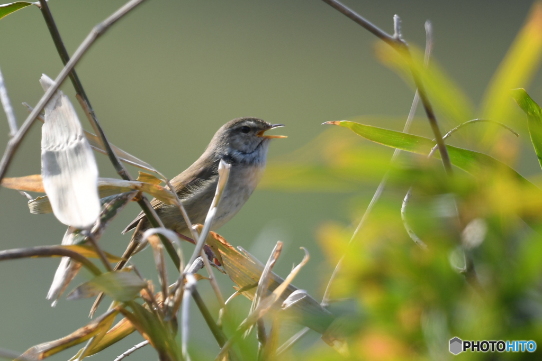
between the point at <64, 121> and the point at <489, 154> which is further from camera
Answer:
point at <64, 121>
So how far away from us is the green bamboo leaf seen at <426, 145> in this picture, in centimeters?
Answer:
33.0
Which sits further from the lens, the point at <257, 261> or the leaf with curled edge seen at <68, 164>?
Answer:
point at <257, 261>
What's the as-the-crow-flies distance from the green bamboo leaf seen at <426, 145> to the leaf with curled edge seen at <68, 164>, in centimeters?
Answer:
16.2
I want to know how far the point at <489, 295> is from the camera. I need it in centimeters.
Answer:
25.8
